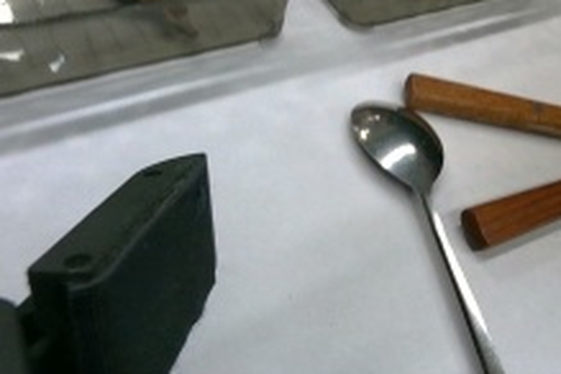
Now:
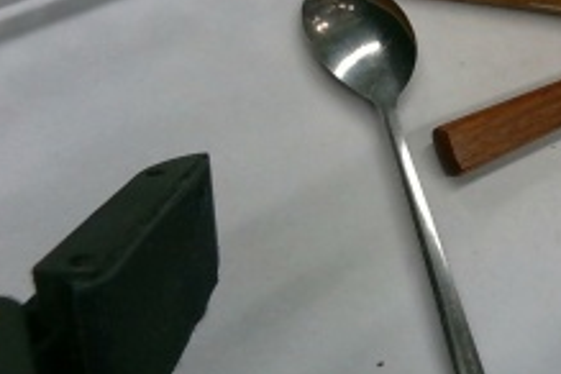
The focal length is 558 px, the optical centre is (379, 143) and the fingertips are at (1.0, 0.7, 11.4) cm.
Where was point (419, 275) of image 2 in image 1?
[459, 329]
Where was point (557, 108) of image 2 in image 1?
[557, 201]
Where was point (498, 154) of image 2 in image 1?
[514, 235]
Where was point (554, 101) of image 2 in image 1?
[555, 194]
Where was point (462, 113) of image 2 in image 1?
[483, 201]
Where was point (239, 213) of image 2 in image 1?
[304, 269]
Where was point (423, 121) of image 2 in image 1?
[451, 208]
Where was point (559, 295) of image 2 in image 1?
out of view
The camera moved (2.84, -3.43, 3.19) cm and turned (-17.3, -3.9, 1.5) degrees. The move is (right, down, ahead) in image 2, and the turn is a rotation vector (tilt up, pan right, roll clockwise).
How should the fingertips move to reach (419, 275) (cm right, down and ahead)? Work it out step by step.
Match in image 1: (459, 329)
Lens distortion: small
Without the rotation = (459, 329) rotated by (17.3, 3.9, -1.5) degrees = (496, 153)
Disparity in y = 153 - 275 = -122 px
Pixels from centre = 153 - 143 = 10 px
Depth = (focal length × move down - pixels from centre × move ahead) / disparity = (558 × (-3.43) - 10 × 3.19) / (-122) = (-1913.94 - 31.9) / (-122) = -1945.84 / (-122) = 15.9 cm
Right of the camera = (x - centre x) × depth / focal length = (419 - 379) × 15.9 / 558 = 1.1 cm
Down from the camera = (y - centre y) × depth / focal length = (275 - 143) × 15.9 / 558 = 3.8 cm
From the fingertips = (right, down, depth) - fingertips = (1.1, 3.8, 15.9) - (1.0, 0.7, 11.4) = (0.1, 3.1, 4.5) cm
If I closed now, would that point be between the fingertips? no
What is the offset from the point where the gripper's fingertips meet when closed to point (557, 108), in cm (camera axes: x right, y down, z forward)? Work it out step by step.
Match in image 1: (557, 201)
Lens distortion: small
Without the rotation = (557, 201) rotated by (17.3, 3.9, -1.5) degrees = (603, 25)
Disparity in y = 25 - 108 = -83 px
Pixels from centre = 25 - 143 = -118 px
Depth = (focal length × move down - pixels from centre × move ahead) / disparity = (558 × (-3.43) - (-118) × 3.19) / (-83) = (-1913.94 - (-376.42)) / (-83) = -1537.52 / (-83) = 18.5 cm
Right of the camera = (x - centre x) × depth / focal length = (557 - 379) × 18.5 / 558 = 5.9 cm
Down from the camera = (y - centre y) × depth / focal length = (108 - 143) × 18.5 / 558 = -1.2 cm
From the fingertips = (right, down, depth) - fingertips = (5.9, -1.2, 18.5) - (1.0, 0.7, 11.4) = (4.9, -1.9, 7.1) cm
If I closed now, would that point be between the fingertips? no
